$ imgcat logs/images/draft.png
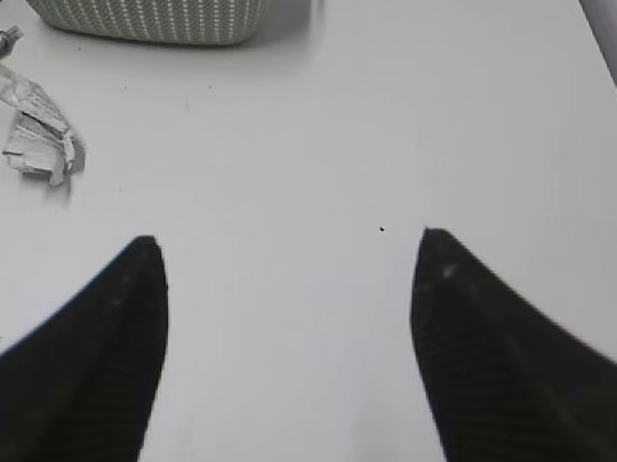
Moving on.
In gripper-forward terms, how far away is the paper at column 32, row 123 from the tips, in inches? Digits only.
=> 11.4
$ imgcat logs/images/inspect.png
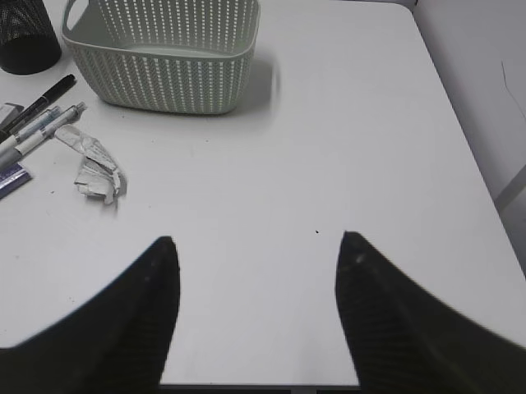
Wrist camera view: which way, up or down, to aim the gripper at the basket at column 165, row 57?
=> up
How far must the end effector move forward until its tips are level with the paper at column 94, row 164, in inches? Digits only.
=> 11.5
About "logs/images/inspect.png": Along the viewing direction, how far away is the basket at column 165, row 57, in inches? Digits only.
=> 15.9
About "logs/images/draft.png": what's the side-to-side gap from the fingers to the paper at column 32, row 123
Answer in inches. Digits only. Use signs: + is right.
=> -6.6
